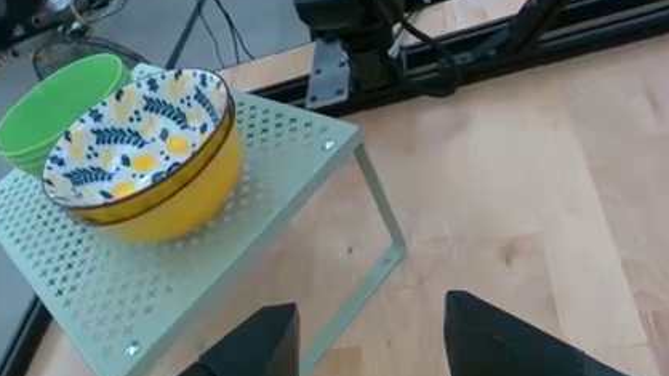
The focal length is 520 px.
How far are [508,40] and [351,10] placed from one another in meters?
0.15

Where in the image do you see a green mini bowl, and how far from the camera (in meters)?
(50, 100), 0.429 meters

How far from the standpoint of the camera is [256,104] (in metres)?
0.39

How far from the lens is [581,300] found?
0.35 m

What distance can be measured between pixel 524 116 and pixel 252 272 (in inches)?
11.31

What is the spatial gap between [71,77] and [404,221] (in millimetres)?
306

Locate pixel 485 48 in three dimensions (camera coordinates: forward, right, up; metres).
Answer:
(0.523, 0.148, 0.136)

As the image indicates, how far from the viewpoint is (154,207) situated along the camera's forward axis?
271 mm

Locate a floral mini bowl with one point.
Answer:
(143, 135)

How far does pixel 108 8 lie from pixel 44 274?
3.89 meters

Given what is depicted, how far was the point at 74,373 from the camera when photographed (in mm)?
467

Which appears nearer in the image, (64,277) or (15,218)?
(64,277)

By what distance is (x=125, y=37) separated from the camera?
3.16 m

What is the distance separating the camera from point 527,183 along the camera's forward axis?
0.43 m

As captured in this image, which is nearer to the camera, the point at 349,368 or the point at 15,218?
the point at 349,368

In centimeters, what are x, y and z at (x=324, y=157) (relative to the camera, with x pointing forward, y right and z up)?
(32.4, -0.7, 1.9)

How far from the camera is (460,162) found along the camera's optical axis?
1.547 ft

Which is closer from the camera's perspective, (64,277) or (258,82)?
(64,277)

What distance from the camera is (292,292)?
43.9cm
